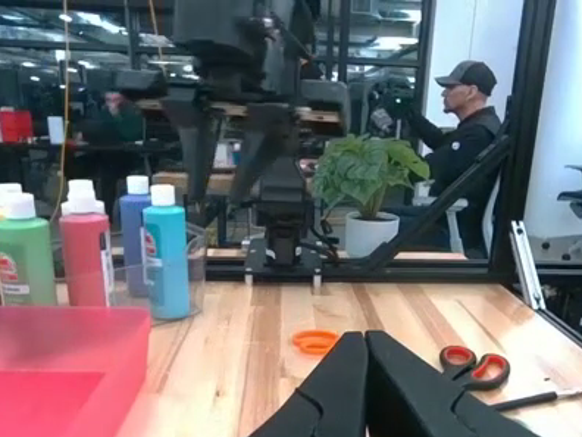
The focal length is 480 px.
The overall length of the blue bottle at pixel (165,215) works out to 6.6 inches.
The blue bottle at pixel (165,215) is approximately 2.0 inches in width.
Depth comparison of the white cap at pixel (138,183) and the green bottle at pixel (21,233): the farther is the white cap.
